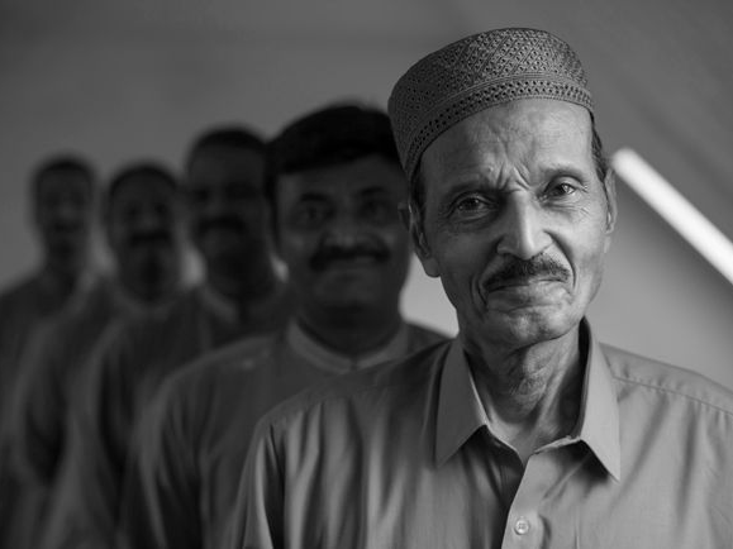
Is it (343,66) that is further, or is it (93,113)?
(93,113)

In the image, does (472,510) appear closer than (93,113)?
Yes

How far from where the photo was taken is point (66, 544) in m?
1.65

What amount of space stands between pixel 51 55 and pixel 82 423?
3.83ft

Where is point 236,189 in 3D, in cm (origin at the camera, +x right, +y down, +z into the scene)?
(-20, -13, 151)

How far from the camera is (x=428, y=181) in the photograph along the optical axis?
2.76 feet

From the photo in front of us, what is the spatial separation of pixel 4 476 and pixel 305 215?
138cm

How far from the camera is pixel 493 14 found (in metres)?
1.19

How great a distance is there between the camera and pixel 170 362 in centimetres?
156

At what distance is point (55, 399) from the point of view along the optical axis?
80.9 inches

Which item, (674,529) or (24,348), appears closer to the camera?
(674,529)

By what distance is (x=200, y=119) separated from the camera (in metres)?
2.29

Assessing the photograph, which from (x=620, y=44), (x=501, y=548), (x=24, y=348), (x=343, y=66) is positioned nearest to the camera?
(x=501, y=548)

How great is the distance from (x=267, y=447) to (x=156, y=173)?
1.20 meters

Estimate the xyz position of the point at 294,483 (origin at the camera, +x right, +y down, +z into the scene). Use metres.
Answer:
(-0.06, 0.18, 0.85)

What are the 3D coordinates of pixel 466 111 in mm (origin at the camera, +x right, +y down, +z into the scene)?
(81, -132, 798)

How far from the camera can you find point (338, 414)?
0.88 m

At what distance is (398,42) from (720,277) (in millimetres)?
720

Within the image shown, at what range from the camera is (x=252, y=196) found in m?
1.49

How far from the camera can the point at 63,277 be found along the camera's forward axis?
2290mm

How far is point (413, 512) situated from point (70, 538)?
1.02 metres

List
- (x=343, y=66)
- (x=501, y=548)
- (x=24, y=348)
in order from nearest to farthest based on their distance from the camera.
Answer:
(x=501, y=548)
(x=343, y=66)
(x=24, y=348)

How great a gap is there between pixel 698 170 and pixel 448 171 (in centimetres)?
40
